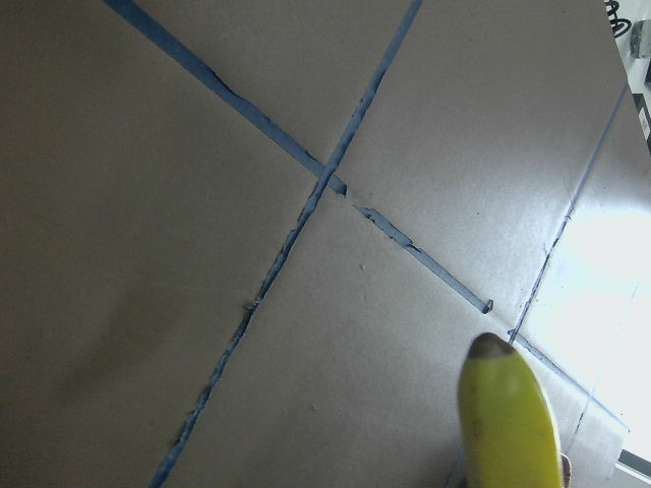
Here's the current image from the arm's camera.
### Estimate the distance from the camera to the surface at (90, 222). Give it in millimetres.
around 253 mm

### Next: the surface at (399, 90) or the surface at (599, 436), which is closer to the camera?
the surface at (399, 90)

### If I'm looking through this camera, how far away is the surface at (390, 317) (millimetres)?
around 437 mm

